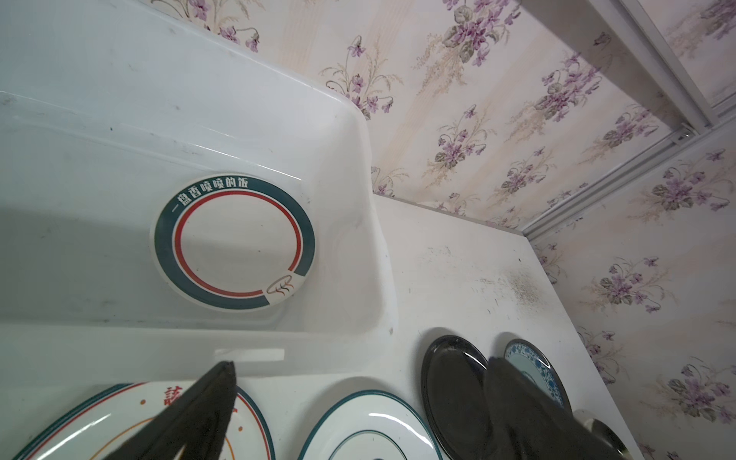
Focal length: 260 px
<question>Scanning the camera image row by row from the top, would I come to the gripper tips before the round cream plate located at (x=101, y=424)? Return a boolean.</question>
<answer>True.</answer>
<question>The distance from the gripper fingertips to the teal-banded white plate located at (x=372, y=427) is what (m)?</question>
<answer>Looks like 0.245 m.</answer>
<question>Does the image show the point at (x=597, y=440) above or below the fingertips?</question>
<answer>The point at (x=597, y=440) appears below the fingertips in the image.</answer>
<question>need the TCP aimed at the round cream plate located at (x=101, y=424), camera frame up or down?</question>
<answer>The gripper should go down.</answer>
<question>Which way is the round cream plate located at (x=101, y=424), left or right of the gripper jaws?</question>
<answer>Should be left.</answer>
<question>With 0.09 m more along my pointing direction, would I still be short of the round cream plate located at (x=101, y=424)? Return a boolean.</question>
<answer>False</answer>
